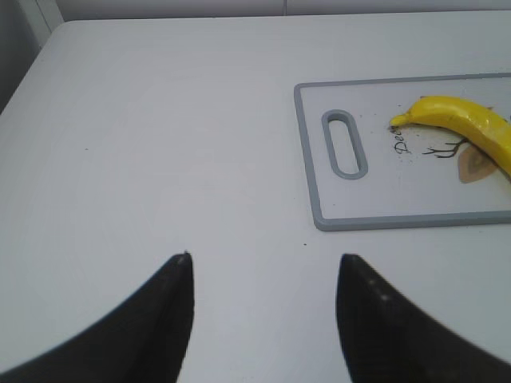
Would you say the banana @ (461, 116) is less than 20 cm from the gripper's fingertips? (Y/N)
N
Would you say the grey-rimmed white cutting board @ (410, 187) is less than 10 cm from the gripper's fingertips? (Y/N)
N
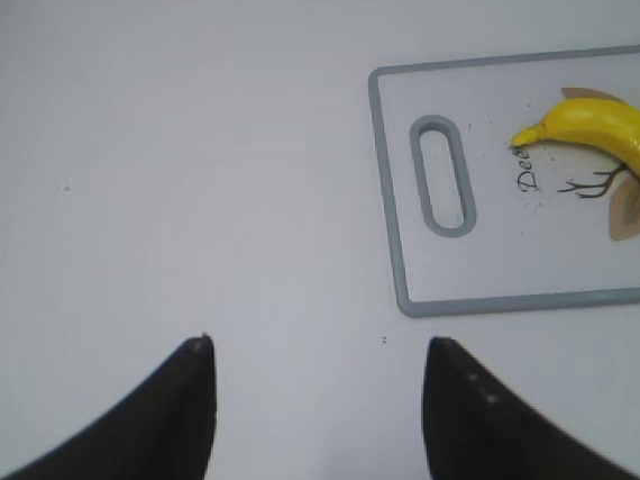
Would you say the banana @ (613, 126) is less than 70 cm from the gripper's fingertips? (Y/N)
Y
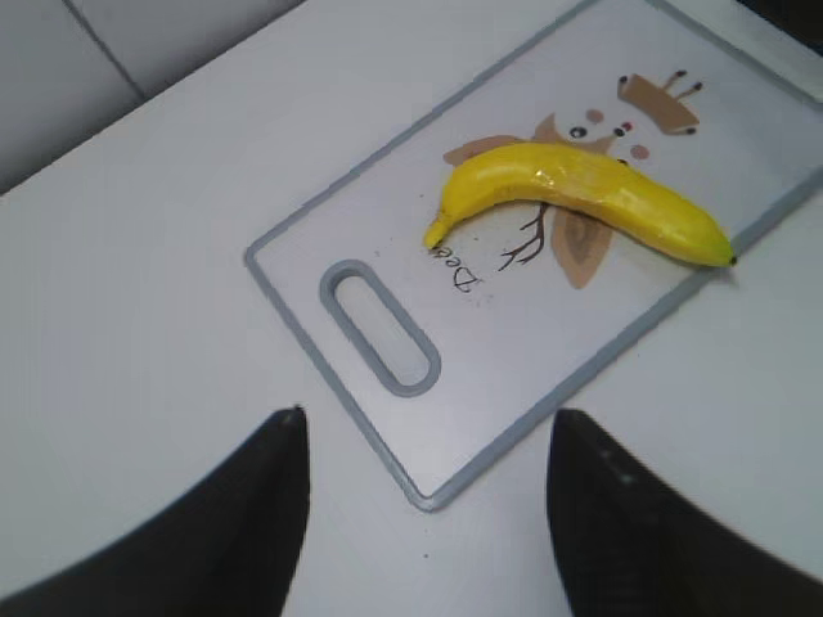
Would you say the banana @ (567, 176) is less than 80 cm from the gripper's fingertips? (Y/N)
Y
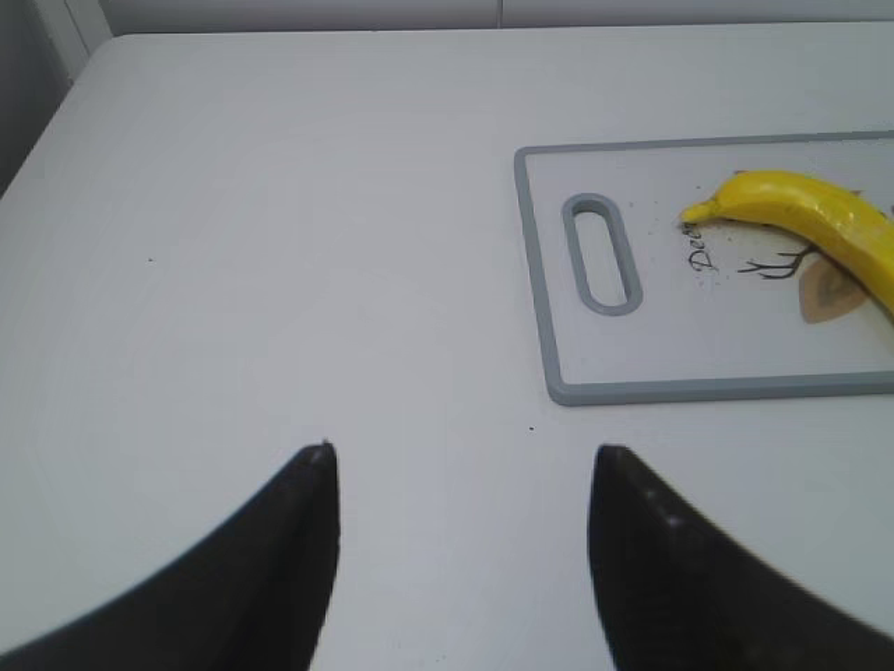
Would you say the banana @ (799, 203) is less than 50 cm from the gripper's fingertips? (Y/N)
Y
